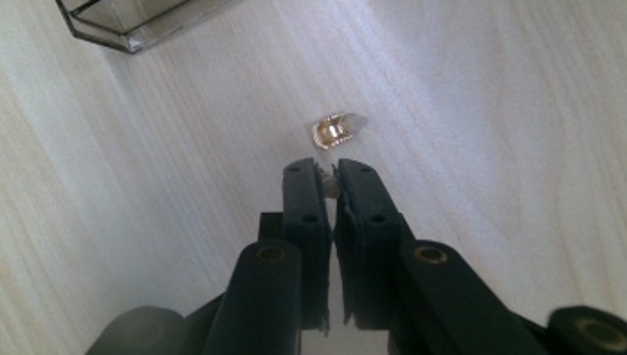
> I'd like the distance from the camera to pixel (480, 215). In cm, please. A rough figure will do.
14
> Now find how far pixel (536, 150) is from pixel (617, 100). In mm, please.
29
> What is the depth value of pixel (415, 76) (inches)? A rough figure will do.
5
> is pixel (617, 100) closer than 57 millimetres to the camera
No.
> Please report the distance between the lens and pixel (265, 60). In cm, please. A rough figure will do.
13
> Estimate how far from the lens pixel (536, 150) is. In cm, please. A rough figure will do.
13
